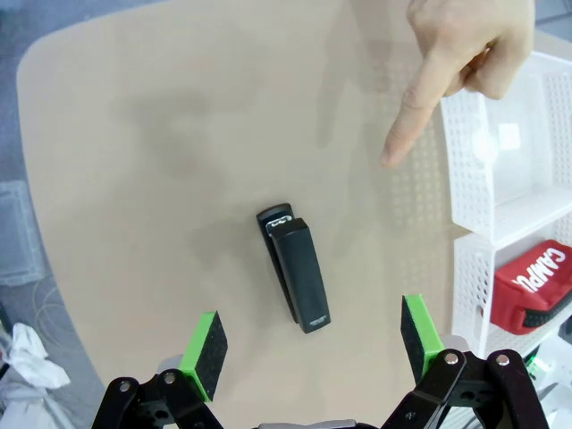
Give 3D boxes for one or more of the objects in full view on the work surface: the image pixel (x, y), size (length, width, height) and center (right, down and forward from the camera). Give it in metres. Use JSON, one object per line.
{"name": "black stapler", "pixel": [288, 239], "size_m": [0.113, 0.033, 0.058], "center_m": [0.008, 0.050, 0.280]}

